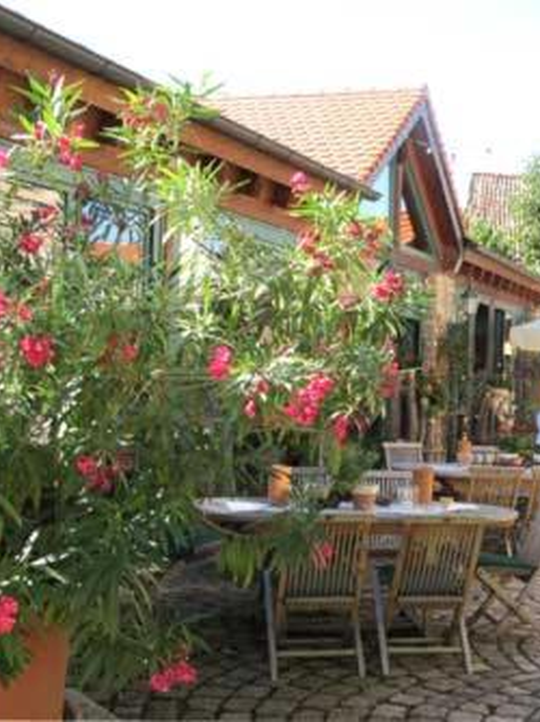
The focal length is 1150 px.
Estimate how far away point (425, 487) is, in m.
6.57
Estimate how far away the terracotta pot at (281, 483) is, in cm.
583.8
